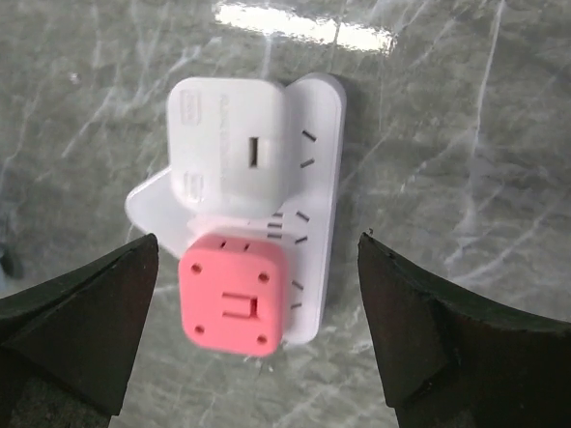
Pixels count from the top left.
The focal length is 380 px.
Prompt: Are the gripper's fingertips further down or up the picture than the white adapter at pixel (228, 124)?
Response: down

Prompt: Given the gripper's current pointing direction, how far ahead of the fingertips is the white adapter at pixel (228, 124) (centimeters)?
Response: 5.1 centimeters

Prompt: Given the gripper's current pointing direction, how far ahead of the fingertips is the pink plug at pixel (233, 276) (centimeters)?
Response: 1.2 centimeters

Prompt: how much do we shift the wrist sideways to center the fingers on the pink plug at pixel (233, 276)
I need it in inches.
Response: left by 0.5 inches

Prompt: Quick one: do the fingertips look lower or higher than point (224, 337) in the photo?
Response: higher

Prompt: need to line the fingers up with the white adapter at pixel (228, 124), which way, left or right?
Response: left

